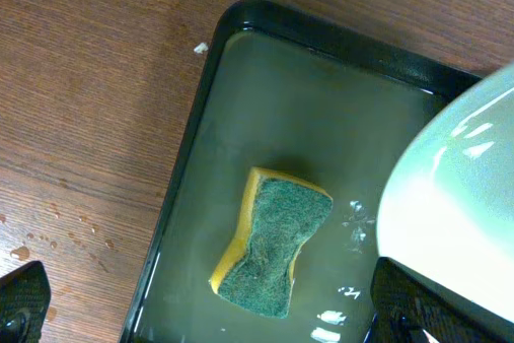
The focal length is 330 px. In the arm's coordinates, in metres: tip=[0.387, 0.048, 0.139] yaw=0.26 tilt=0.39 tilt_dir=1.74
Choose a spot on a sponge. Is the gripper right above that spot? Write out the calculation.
Sponge: pixel (285, 211)
Going straight down, the gripper lands at: (204, 193)
Error right in the picture ≈ 0.054 m
Error up in the picture ≈ -0.008 m
Picture right, in the arm's axes = (cos(yaw), sin(yaw)) = (cos(0.26), sin(0.26)) = (0.966, 0.257)
Picture up, in the arm's axes = (-sin(yaw), cos(yaw)) = (-0.257, 0.966)
Move = error right * picture right + error up * picture up = 0.054 * (0.966, 0.257) + (-0.008) * (-0.257, 0.966) = (0.054, 0.006) m
Goal = tip + move = (0.387, 0.048) + (0.054, 0.006) = (0.441, 0.054) m
Distance to move = sqrt(0.054^2 + 0.006^2) = 0.054 m
Lined up (within 0.02 m)? 0.054 >= 0.02, so no
